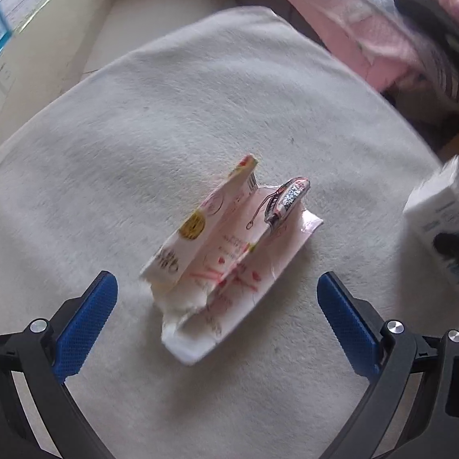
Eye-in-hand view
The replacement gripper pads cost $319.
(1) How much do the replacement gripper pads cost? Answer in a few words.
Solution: $319
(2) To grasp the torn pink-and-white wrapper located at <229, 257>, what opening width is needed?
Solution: 5.3 cm
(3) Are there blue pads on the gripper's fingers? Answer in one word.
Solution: Yes
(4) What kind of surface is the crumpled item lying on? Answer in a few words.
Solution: A whitish fabric-covered surface
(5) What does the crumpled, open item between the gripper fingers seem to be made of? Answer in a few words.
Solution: Thin printed card or paper
